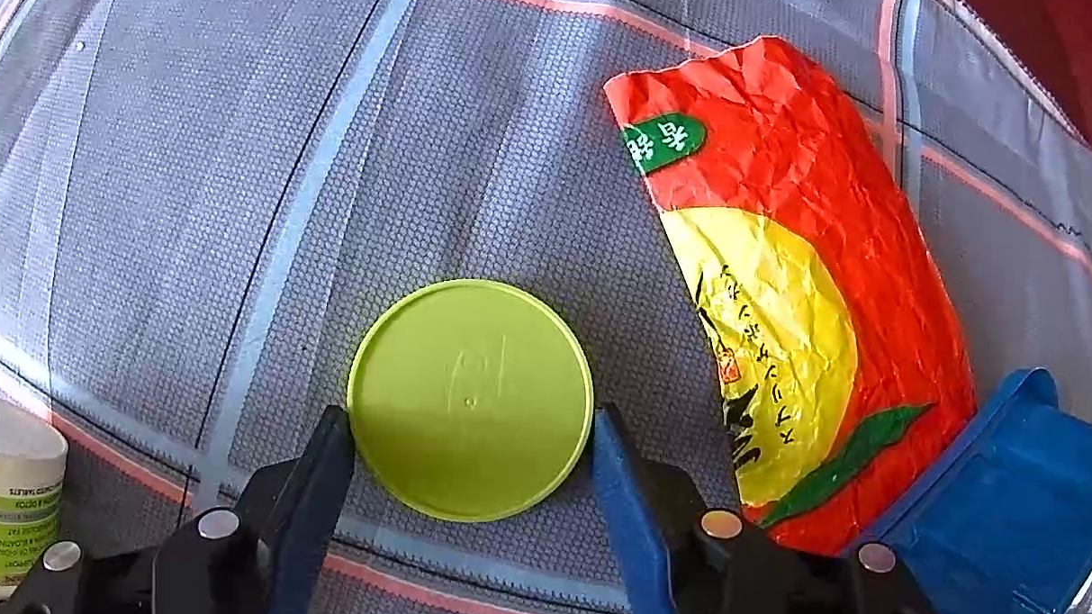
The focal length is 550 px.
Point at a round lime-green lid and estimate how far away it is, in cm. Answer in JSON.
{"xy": [472, 393], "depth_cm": 11.8}
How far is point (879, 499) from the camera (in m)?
0.099
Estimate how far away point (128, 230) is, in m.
0.137
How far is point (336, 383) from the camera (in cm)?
12.9
